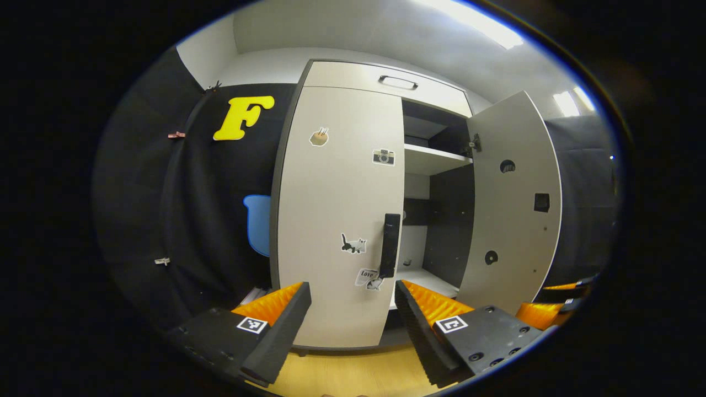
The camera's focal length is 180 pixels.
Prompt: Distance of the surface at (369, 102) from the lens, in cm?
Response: Approximately 36.6 centimetres

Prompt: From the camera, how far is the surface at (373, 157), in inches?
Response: Approximately 14.1 inches

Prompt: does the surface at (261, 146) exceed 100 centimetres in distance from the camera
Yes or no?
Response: No

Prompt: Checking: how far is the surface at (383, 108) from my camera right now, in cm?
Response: Approximately 37.0 centimetres

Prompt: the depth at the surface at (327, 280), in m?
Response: Approximately 0.333 metres

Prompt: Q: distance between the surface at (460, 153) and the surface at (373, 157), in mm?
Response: Approximately 336 millimetres

